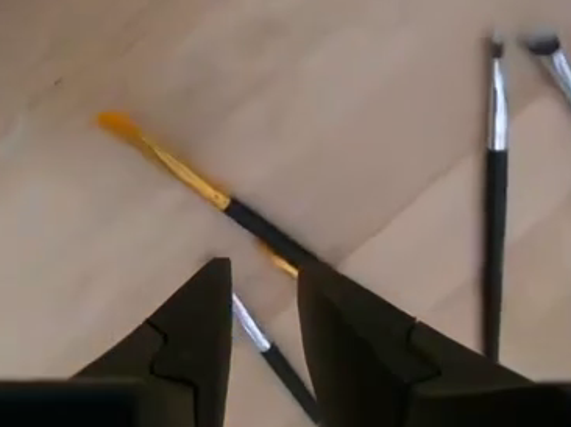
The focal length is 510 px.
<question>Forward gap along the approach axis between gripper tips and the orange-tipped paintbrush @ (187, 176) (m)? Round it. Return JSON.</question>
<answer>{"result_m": 0.04}</answer>
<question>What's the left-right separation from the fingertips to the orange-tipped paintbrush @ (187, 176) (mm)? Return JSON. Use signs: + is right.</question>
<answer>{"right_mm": -20}</answer>
